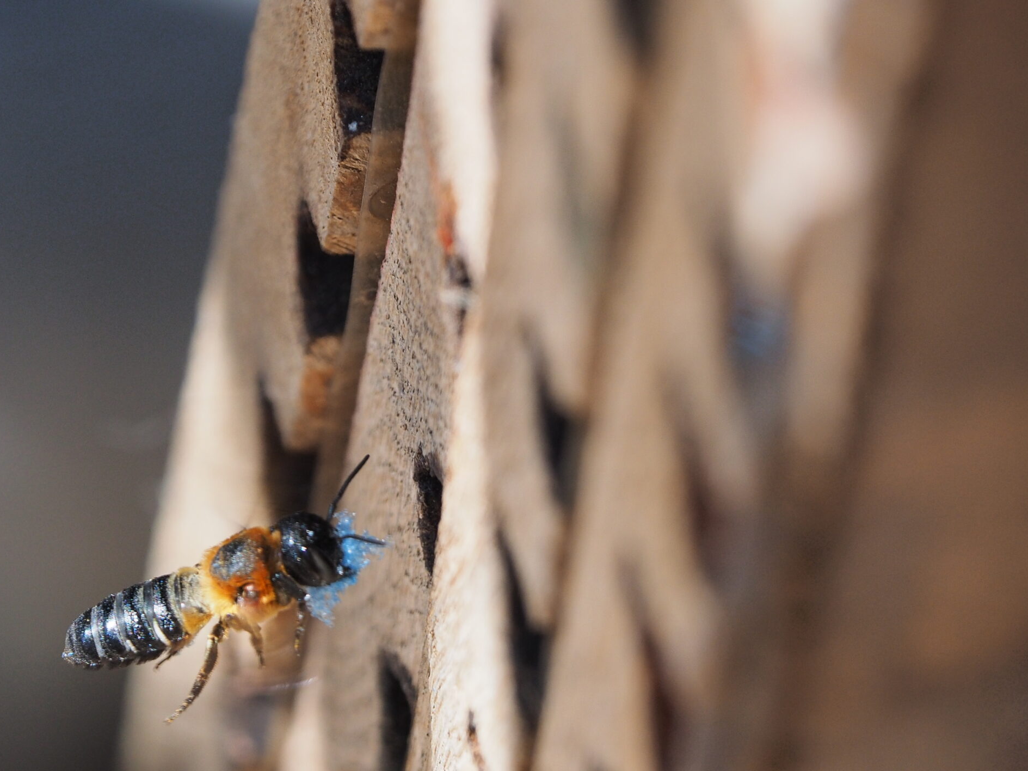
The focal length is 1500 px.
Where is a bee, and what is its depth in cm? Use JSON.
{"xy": [229, 592], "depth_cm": 6.9}
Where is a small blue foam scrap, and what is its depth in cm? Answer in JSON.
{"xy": [352, 562], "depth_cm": 6.1}
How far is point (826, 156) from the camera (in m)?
0.03
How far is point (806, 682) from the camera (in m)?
0.04
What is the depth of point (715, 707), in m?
0.04
